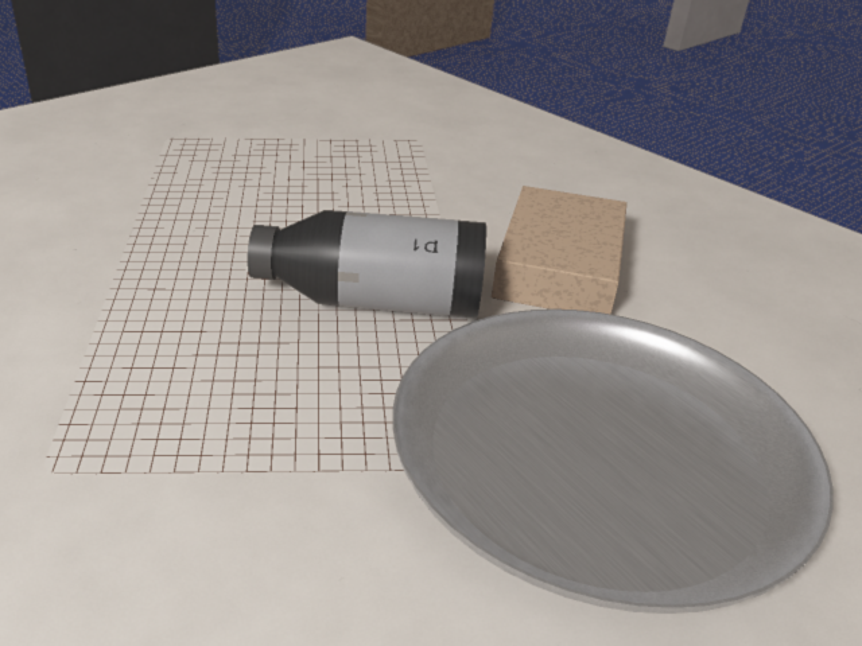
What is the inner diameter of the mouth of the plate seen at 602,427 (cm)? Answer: 17.9
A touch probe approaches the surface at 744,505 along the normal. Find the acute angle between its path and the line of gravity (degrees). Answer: 0
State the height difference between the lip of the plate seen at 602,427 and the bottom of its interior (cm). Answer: 1.7
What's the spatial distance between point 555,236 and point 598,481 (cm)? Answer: 17.8
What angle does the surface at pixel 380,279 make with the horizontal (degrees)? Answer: 79
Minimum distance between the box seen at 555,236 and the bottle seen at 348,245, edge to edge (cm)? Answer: 0.9
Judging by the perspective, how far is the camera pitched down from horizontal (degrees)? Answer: 35
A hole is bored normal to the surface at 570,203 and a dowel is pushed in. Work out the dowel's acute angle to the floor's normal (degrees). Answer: 0
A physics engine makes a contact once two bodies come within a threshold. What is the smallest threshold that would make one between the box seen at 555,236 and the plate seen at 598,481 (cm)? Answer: 2.6
